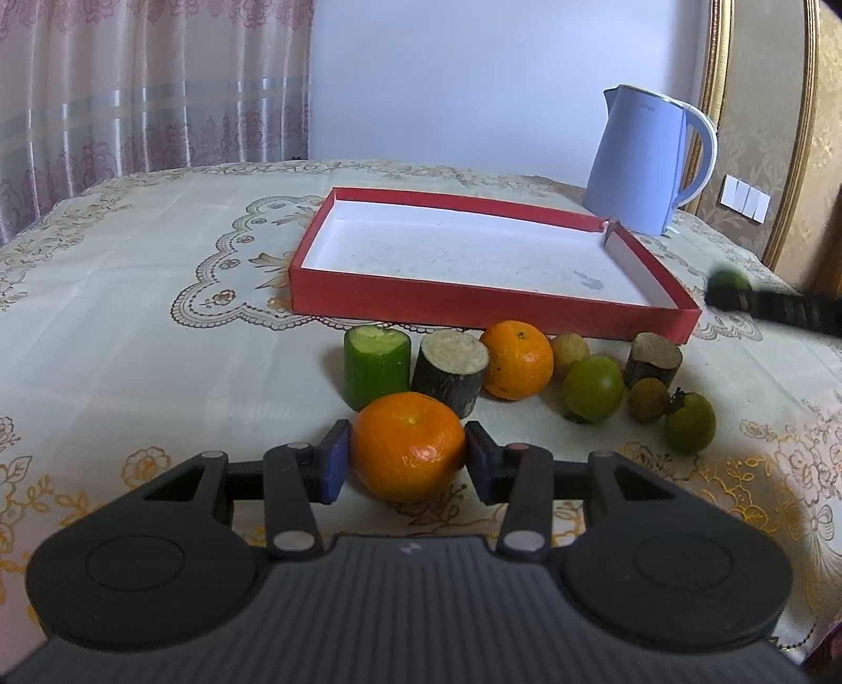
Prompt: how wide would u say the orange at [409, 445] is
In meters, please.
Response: 0.040 m

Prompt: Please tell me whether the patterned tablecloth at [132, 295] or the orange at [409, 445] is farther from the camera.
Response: the patterned tablecloth

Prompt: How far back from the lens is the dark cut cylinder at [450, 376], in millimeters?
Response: 176 mm

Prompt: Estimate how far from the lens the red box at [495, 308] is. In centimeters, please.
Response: 24.8 cm

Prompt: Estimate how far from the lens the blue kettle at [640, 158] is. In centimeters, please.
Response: 48.3 cm

